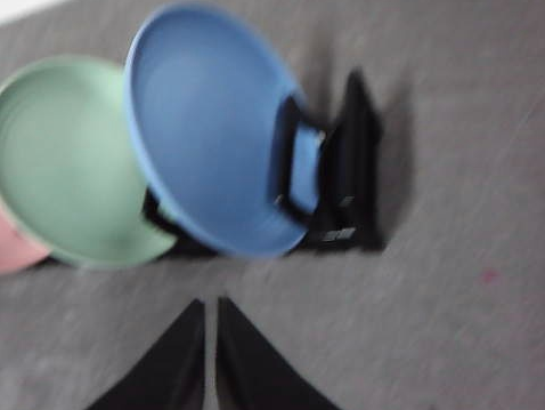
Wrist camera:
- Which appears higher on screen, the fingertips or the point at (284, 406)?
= the fingertips
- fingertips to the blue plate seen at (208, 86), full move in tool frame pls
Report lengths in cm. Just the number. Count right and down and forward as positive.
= -0.1, -0.5, 29.6
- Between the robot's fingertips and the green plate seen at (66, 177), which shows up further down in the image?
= the robot's fingertips
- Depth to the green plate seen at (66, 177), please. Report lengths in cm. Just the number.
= 45.0
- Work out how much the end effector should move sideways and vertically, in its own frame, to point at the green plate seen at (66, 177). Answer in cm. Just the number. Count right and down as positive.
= -12.5, 7.9
